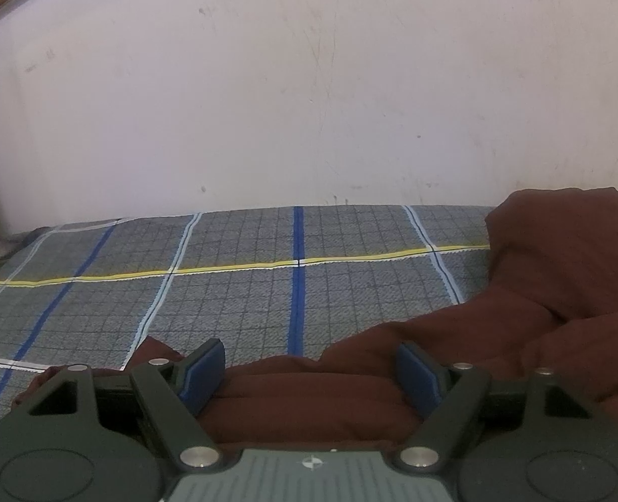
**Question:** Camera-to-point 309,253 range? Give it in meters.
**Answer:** Roughly 0.293 m

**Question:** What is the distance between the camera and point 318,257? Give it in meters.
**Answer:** Roughly 0.285 m

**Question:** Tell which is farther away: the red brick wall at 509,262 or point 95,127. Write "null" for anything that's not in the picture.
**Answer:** null

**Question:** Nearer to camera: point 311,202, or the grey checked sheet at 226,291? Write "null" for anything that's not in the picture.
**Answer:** The grey checked sheet at 226,291

